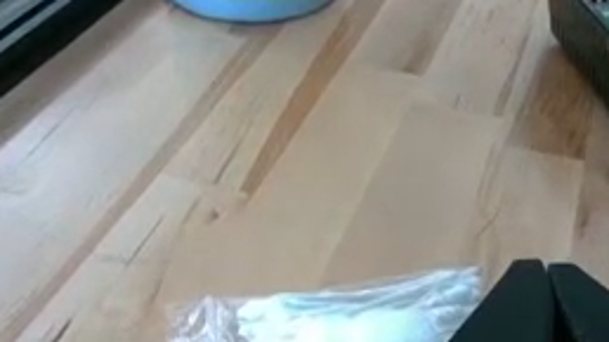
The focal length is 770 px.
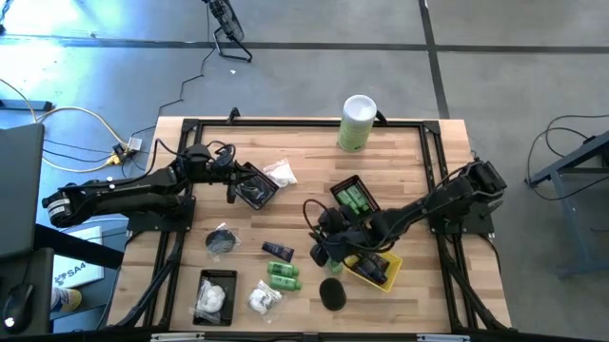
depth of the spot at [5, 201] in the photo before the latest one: 34.4 centimeters
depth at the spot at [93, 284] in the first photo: 30.5 centimeters
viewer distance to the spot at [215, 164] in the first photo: 35.6 centimeters
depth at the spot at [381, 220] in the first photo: 32.0 centimeters
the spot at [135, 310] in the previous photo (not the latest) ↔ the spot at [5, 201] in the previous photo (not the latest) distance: 8.6 centimeters
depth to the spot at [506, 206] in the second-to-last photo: 32.2 centimeters
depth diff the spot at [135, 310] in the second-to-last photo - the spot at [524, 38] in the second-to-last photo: -13.6 centimeters
